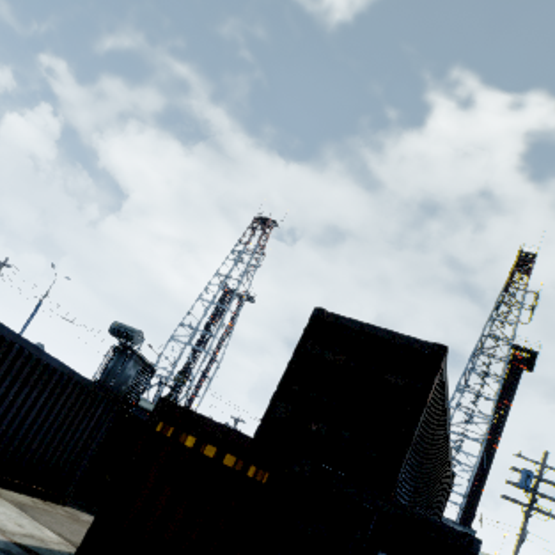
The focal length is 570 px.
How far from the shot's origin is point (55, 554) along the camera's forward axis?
8932 millimetres

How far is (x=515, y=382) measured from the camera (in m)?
54.6

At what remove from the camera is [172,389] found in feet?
211

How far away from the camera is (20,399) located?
1187cm

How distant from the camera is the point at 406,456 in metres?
9.47

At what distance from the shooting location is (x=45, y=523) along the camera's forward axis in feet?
35.3

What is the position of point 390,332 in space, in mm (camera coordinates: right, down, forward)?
(2062, 1089, 10663)

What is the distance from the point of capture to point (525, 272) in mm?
57153

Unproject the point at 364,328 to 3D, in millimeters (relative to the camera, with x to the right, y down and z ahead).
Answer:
(1600, 1042, 10835)

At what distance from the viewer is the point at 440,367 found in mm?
10069

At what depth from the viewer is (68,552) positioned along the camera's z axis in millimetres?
9484
